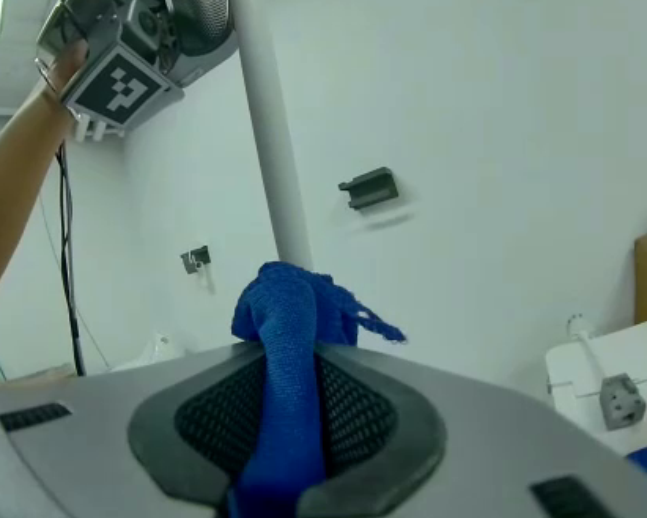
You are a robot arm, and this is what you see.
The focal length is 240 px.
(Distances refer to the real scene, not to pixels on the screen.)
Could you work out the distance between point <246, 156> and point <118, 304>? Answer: Somewhere around 193.5 cm.
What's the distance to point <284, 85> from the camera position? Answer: Around 91.3 cm.
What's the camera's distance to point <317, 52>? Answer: 80.2 cm, roughly.
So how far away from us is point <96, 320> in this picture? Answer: About 158.5 cm.
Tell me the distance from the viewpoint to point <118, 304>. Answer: About 177.2 cm.
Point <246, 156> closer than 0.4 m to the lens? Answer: no
